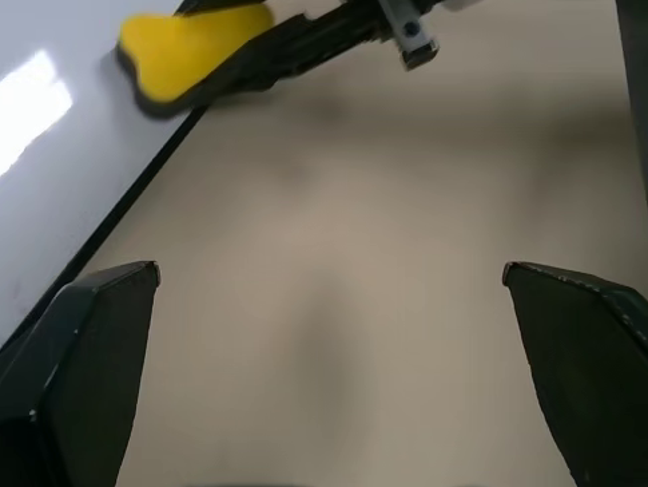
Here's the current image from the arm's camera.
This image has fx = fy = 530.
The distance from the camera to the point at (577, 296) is 3.2 inches.
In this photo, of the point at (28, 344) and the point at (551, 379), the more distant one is the point at (551, 379).
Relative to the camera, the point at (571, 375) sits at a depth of 3.3 inches.
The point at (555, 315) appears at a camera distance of 3.4 inches.
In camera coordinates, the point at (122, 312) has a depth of 3.2 inches.
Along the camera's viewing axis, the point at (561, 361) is 3.4 inches out.
